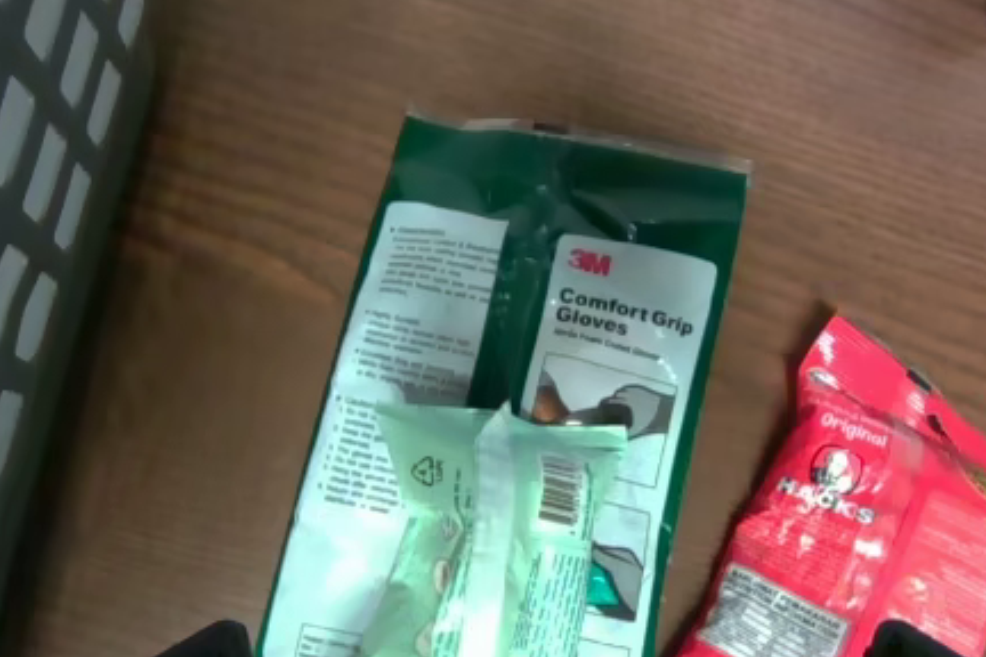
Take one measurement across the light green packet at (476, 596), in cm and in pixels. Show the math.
Physical span ≈ 6.8 cm
Edge pixels: (388, 576), (582, 620)
Span in pixels = sqrt((582 - 388)^2 + (620 - 576)^2) = 199 px
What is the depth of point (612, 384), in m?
0.268
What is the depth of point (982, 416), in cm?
31.3
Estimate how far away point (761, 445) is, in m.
0.297
